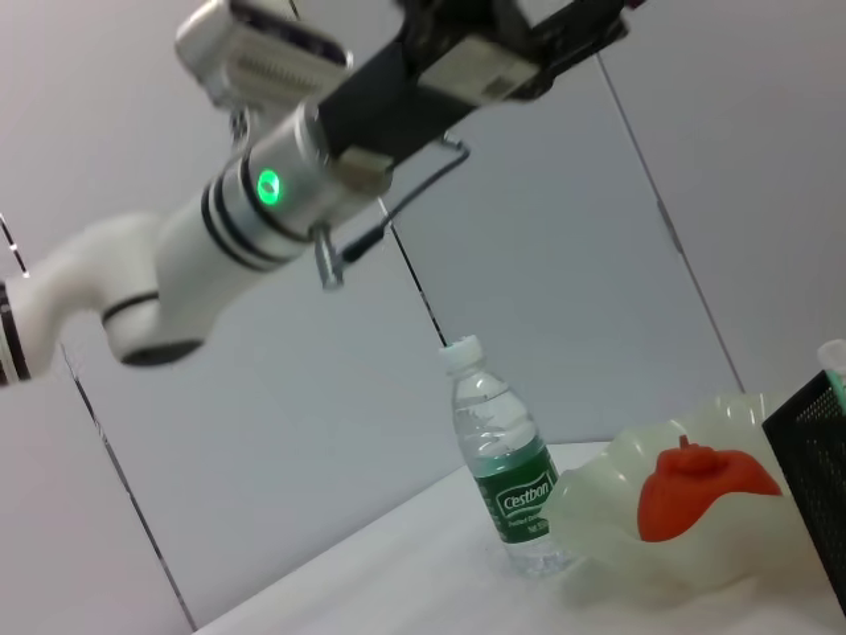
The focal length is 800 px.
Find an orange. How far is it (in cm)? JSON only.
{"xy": [697, 486], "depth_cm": 47.9}
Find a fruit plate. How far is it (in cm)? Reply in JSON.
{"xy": [620, 511], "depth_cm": 56.4}
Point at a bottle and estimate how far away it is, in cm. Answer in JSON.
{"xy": [509, 467], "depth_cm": 57.1}
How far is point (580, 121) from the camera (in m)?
0.70
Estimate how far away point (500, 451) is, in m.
0.57
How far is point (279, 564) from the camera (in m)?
0.89
